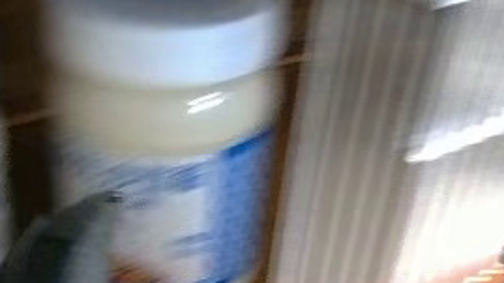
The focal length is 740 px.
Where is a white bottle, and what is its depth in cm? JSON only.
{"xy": [163, 34], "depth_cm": 16.6}
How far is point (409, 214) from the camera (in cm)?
19.9
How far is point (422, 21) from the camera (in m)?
0.152
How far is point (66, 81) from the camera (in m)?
0.183
